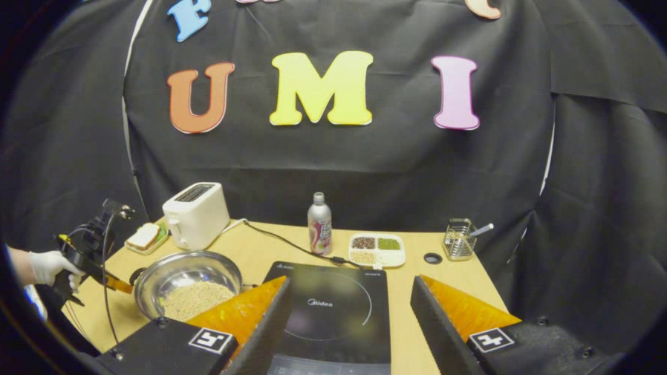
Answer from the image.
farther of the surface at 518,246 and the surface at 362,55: the surface at 518,246
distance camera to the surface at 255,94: 759 mm
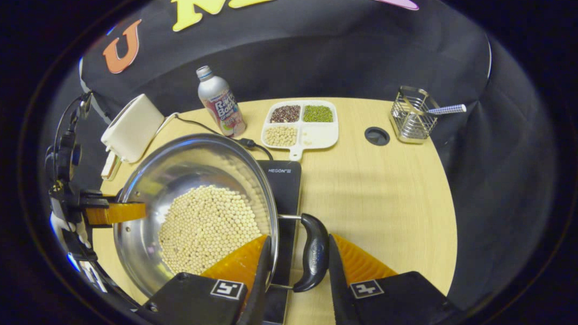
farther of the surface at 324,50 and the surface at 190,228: the surface at 324,50
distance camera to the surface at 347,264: 89 mm
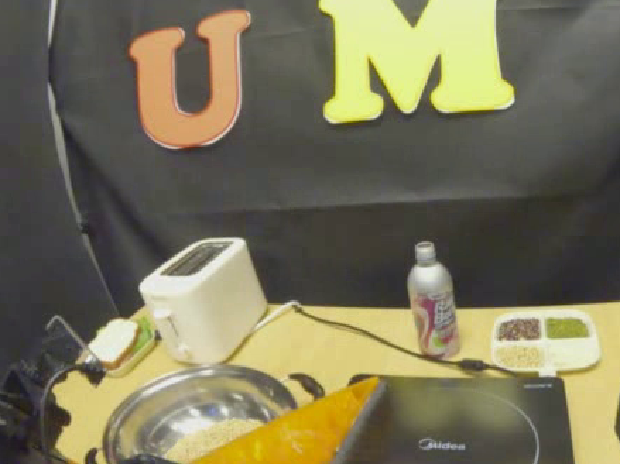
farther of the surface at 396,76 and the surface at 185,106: the surface at 185,106
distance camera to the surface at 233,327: 784 mm
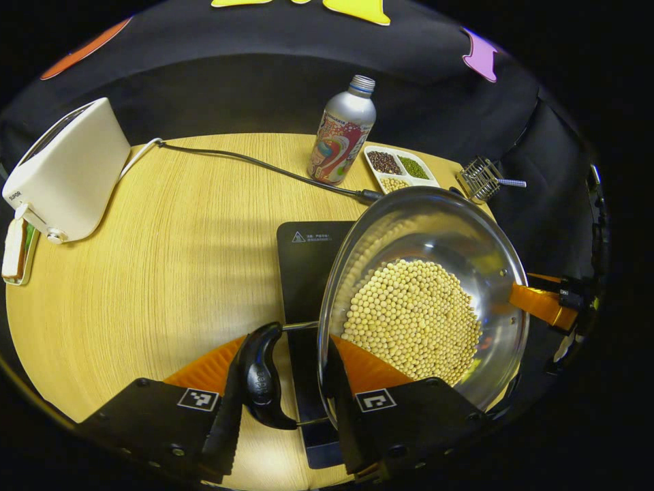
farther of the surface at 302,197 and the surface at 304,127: the surface at 304,127
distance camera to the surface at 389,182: 333 mm
